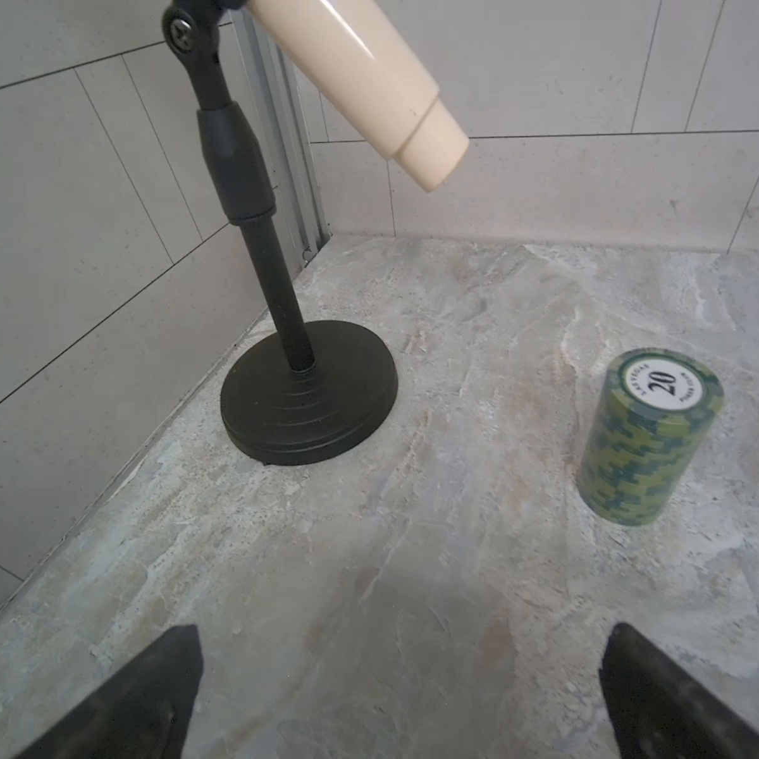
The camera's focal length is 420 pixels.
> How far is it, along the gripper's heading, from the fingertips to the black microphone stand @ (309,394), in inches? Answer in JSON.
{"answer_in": 6.6}
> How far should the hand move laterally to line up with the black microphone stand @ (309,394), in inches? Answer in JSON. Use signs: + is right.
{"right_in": -2.2}
